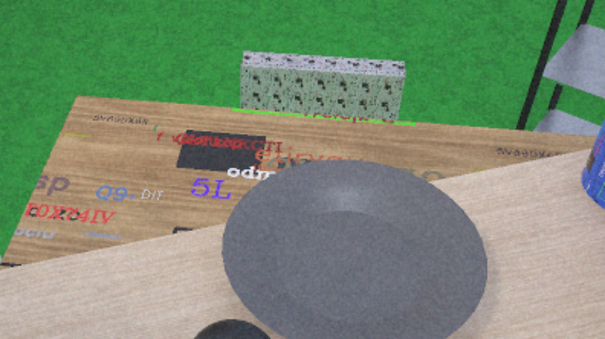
In camera coordinates, the plate located at [355, 258] has a depth of 0.6 metres.
Between the point at [397, 9] and the point at [240, 269], the one closer to the camera is the point at [240, 269].
Seen from the camera, the point at [413, 115] lies at a depth of 2.2 metres.
